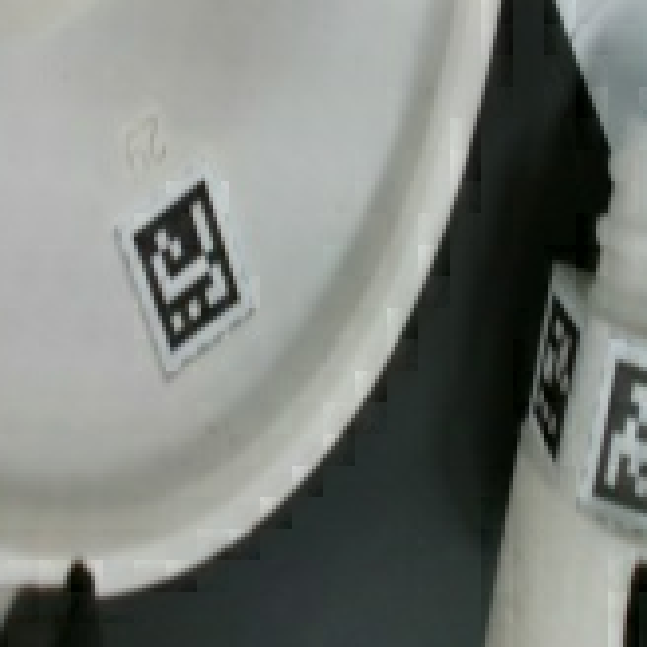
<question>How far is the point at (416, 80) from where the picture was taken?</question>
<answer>6.0 in</answer>
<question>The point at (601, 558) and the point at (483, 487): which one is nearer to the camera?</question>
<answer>The point at (601, 558)</answer>
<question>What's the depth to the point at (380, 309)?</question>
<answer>6.0 in</answer>
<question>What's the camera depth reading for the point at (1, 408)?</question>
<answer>7.1 in</answer>
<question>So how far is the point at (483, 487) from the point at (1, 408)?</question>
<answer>5.7 in</answer>
